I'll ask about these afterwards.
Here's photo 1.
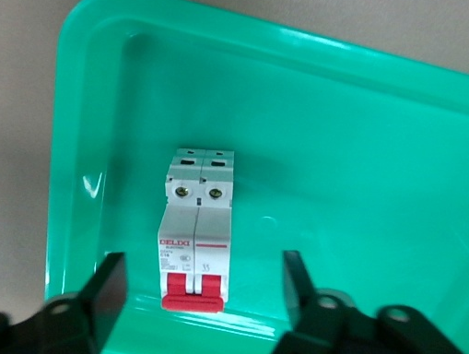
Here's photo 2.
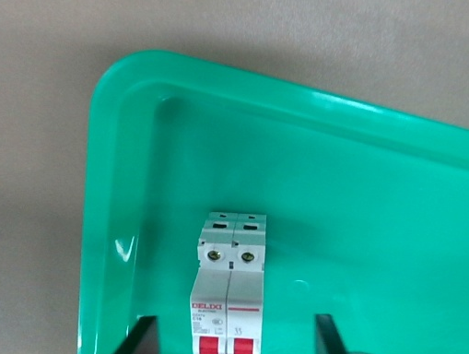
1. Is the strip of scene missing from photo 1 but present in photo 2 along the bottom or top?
top
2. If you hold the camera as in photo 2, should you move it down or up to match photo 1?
down
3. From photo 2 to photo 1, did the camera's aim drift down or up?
down
